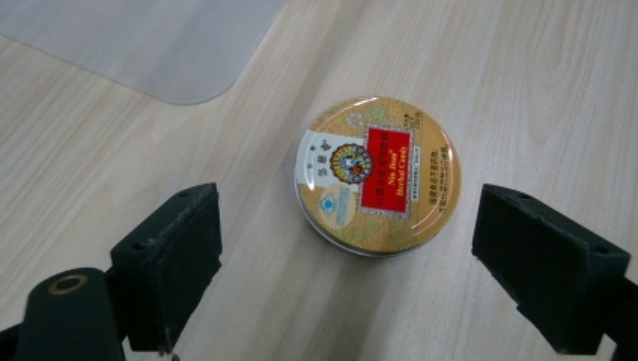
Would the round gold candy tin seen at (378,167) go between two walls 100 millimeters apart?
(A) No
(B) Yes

B

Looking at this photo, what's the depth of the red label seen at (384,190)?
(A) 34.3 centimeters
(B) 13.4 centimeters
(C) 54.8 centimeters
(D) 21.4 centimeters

B

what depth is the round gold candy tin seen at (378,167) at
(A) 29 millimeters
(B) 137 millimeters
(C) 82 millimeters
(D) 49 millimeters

B

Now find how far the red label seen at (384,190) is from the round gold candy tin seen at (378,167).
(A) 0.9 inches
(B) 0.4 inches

B

